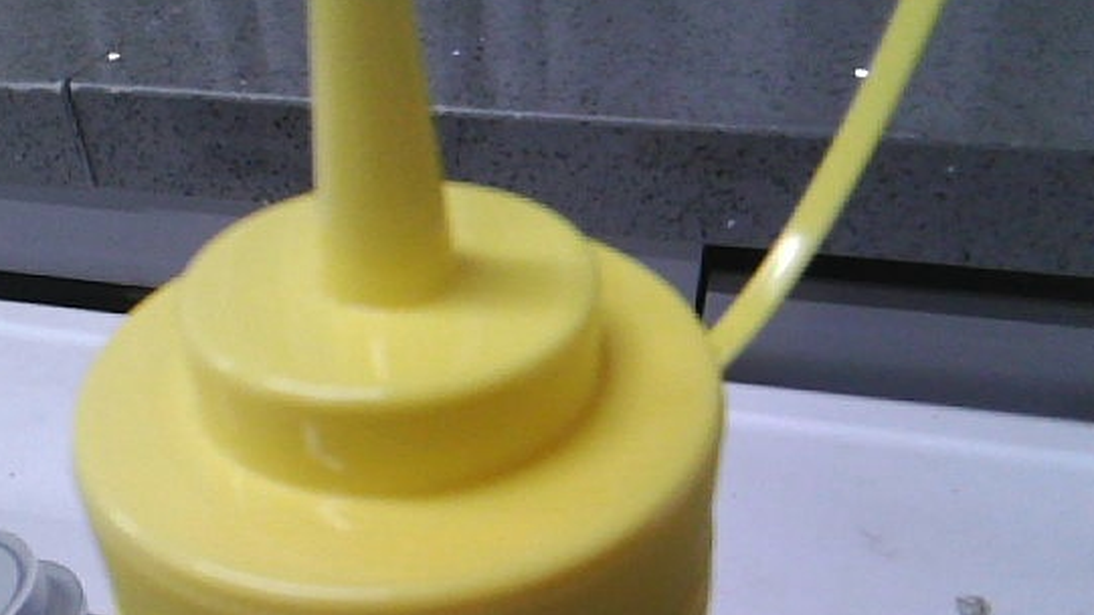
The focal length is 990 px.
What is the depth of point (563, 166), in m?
0.321
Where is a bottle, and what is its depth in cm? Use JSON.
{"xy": [395, 458], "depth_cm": 7.6}
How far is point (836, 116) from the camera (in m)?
0.304
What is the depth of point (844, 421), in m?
0.340
